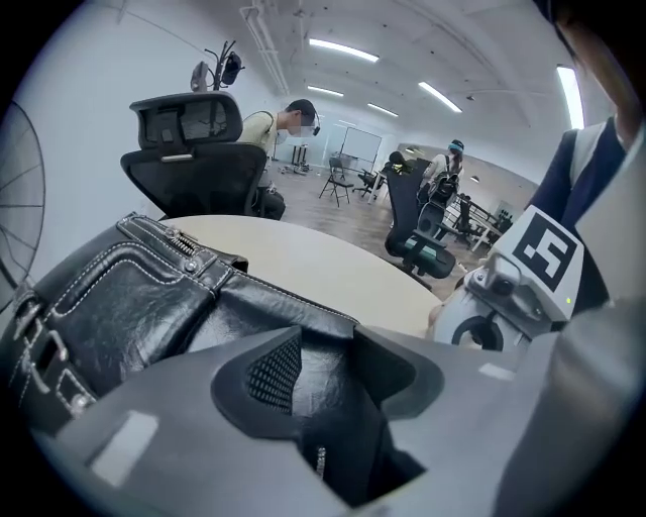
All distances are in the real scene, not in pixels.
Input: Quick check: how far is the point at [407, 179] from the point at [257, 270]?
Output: About 136.3 centimetres
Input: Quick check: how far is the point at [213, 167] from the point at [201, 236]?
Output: About 25.5 centimetres
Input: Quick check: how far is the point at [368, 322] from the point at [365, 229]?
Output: About 200.4 centimetres
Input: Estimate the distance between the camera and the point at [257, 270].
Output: About 25.8 centimetres
